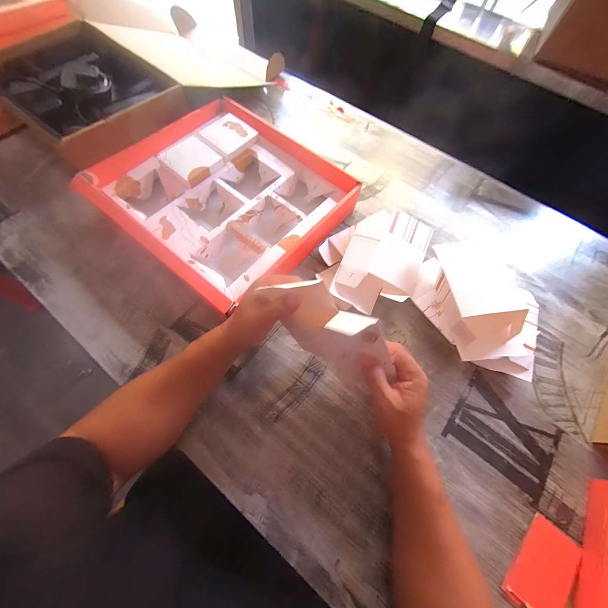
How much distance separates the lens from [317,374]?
0.395 meters

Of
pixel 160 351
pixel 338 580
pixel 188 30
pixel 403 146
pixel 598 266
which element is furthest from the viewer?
pixel 188 30

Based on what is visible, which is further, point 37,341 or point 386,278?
point 37,341

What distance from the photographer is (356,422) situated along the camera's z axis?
14.54 inches

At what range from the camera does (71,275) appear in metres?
0.445

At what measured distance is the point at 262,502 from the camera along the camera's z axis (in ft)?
1.077

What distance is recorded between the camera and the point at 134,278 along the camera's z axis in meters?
0.448

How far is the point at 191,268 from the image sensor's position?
0.397 m

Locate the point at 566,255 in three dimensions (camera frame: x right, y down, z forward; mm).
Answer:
(514, -95, 501)

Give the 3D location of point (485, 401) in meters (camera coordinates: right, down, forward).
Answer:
(0.277, 0.149, 0.390)

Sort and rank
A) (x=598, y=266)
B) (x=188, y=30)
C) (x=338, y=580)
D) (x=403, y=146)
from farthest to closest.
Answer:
(x=188, y=30) → (x=403, y=146) → (x=598, y=266) → (x=338, y=580)

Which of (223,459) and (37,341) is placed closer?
(223,459)

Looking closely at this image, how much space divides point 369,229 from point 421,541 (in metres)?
0.420

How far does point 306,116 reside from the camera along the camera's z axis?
64.9cm

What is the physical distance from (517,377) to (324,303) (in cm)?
35.9

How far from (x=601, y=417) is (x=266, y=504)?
0.504 meters

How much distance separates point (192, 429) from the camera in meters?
0.355

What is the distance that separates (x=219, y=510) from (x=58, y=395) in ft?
3.714

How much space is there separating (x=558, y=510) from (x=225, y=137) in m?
0.804

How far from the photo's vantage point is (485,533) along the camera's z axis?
1.078 feet

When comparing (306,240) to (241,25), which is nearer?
(306,240)

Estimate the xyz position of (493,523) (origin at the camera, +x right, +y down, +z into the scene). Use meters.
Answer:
(0.247, 0.286, 0.334)

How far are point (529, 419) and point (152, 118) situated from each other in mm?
892
